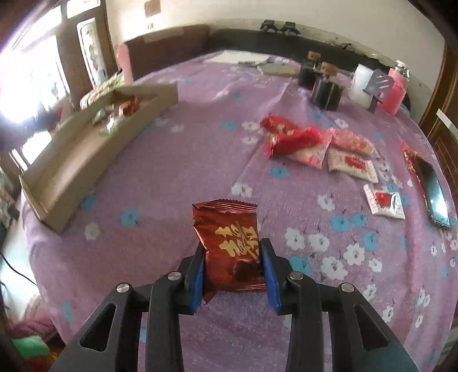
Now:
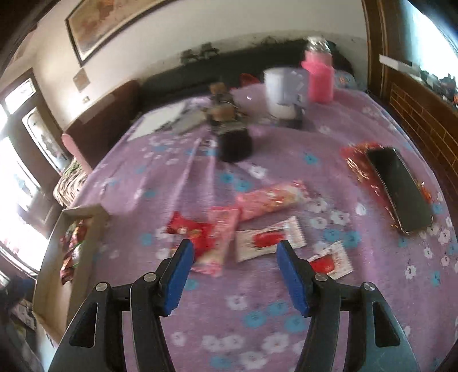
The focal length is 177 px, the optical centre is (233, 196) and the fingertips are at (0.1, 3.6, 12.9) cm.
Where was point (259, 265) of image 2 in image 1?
[346, 179]
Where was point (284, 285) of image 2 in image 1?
[364, 202]
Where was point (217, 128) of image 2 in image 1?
[320, 77]
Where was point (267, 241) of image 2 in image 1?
[355, 163]
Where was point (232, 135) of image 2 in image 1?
[332, 87]
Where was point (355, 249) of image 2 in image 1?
[405, 207]
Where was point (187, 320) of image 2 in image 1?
[271, 207]
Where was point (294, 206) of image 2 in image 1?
[369, 156]
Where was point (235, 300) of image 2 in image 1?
[324, 199]
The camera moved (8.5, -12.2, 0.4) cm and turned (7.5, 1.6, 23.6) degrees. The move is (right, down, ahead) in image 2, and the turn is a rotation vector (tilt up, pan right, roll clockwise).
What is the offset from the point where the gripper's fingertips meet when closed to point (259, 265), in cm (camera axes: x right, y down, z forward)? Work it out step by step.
Match in image 1: (346, 179)
Lens distortion: too large to triangulate
Depth by eye ≈ 18.1 cm
Right of the camera ≈ 2.9 cm
Down from the camera ≈ 7.6 cm
Offset = (right, down, depth) - fingertips = (2.9, 7.6, 18.1) - (0.1, 3.6, 12.9) = (2.8, 4.0, 5.2) cm
Would the fingertips close on that exact spot? no
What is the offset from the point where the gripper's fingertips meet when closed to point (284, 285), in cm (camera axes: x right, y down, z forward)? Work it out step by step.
Match in image 1: (364, 202)
Lens distortion: too large to triangulate
Depth by eye ≈ 16.1 cm
Right of the camera ≈ 5.3 cm
Down from the camera ≈ 9.2 cm
Offset = (right, down, depth) - fingertips = (5.3, 9.2, 16.1) - (0.1, 3.6, 12.9) = (5.2, 5.6, 3.2) cm
Would the fingertips close on that exact spot? no
